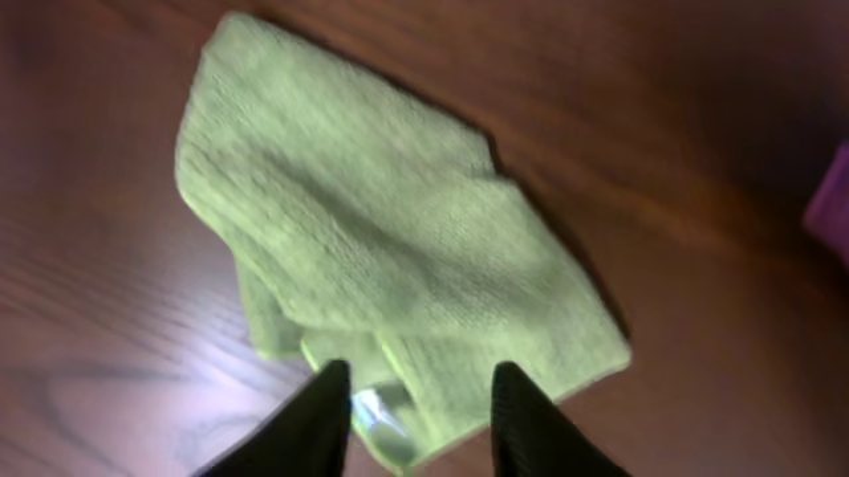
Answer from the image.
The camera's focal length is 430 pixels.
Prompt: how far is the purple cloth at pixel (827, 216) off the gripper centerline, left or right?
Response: Right: 206 mm

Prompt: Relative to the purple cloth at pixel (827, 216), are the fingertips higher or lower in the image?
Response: Lower

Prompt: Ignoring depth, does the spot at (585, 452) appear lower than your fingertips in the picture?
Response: Yep

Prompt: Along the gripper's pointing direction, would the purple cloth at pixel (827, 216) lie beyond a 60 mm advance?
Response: Yep

